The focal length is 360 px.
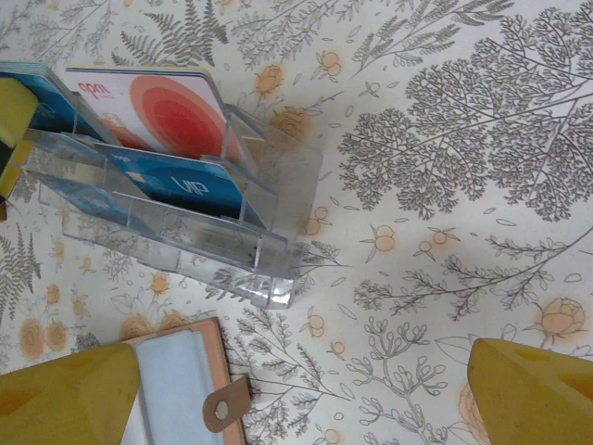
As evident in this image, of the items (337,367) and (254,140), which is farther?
(337,367)

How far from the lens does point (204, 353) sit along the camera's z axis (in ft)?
0.851

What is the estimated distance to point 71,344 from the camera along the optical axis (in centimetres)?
32.9

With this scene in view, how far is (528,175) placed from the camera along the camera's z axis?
7.19 inches

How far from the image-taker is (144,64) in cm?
30.3

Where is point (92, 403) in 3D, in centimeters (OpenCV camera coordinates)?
(-4.4, 3.8, 7.5)

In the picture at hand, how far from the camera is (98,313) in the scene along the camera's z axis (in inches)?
12.40

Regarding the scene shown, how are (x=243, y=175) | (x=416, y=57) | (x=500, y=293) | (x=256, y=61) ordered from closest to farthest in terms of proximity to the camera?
(x=243, y=175) < (x=500, y=293) < (x=416, y=57) < (x=256, y=61)

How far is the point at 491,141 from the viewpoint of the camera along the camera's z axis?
0.625 feet

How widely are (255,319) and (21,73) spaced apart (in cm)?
18.8

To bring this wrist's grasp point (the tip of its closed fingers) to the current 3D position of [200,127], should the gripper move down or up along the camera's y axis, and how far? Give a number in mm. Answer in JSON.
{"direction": "up", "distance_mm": 76}

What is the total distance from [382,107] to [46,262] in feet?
1.125

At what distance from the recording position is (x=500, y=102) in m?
0.189

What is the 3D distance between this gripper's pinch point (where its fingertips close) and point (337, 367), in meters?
0.140

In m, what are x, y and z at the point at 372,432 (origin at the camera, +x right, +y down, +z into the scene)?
(0.043, 0.123, 0.211)

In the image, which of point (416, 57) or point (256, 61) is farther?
point (256, 61)

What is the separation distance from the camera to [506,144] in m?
0.187

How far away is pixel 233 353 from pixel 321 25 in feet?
0.754

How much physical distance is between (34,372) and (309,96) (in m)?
0.207

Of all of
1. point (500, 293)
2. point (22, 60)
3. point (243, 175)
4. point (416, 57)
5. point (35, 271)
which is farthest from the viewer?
point (22, 60)

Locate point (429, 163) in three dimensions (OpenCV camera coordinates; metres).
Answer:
(0.073, -0.033, 0.203)

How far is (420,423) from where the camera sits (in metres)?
0.200

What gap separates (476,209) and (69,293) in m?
0.348

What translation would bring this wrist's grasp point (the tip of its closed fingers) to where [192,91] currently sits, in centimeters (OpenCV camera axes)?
(-4.2, -8.6, 4.4)

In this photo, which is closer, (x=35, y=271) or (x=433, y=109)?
(x=433, y=109)

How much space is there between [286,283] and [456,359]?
4.25 inches

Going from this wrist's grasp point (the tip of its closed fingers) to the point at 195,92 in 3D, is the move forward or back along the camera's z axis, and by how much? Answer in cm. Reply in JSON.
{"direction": "forward", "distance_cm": 4.4}
